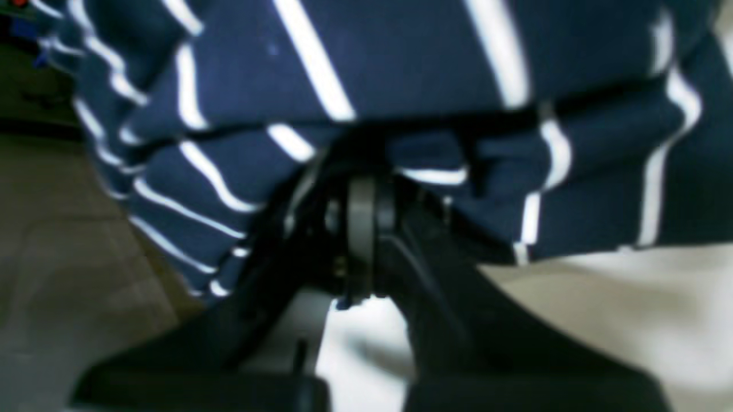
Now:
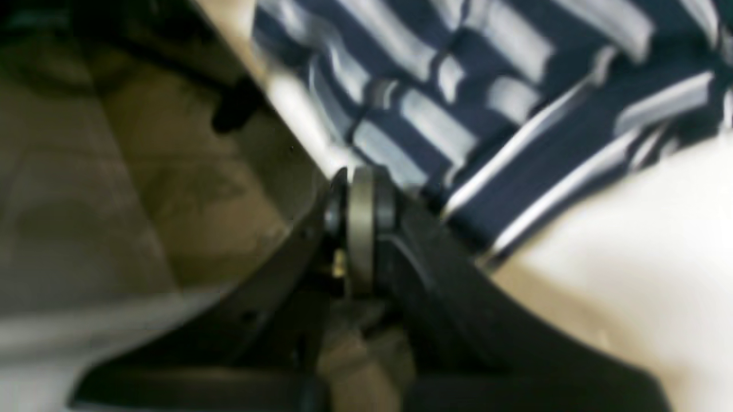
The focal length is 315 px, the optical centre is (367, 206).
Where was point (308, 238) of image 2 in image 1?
on the gripper
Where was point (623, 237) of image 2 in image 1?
hidden
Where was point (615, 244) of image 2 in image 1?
hidden
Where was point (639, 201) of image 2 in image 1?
hidden
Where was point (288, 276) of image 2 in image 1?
on the gripper
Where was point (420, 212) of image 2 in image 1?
on the gripper
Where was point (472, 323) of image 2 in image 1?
on the gripper
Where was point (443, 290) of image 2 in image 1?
on the gripper
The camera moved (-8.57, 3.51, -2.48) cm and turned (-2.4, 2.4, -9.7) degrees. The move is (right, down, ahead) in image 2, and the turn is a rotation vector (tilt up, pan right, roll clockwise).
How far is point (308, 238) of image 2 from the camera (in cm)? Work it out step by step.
Same point in image 1: it moves with the camera, so can't triangulate
Depth by eye ≈ 8.3 cm
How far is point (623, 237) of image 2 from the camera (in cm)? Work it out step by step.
Same point in image 1: hidden, so can't triangulate
Depth by eye ≈ 13.6 cm
